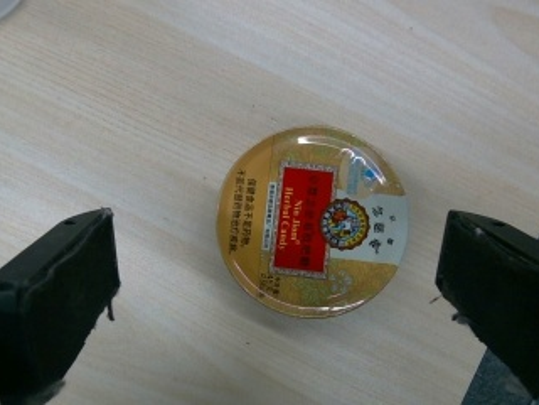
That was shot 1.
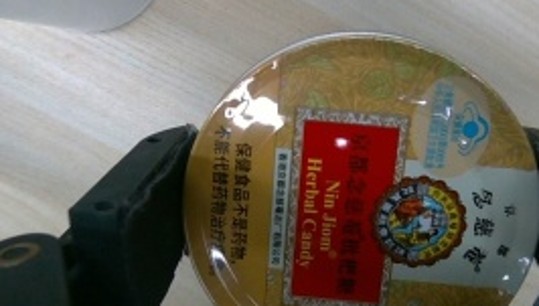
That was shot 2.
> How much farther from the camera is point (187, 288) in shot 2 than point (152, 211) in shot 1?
2.3 centimeters
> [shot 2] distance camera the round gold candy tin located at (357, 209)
6.9 centimeters
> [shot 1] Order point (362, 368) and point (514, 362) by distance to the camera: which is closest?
Point (514, 362)
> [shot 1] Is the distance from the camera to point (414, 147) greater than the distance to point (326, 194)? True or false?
True
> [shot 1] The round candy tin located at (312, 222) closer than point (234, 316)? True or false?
True
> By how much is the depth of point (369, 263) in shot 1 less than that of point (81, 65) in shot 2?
3.9 centimeters
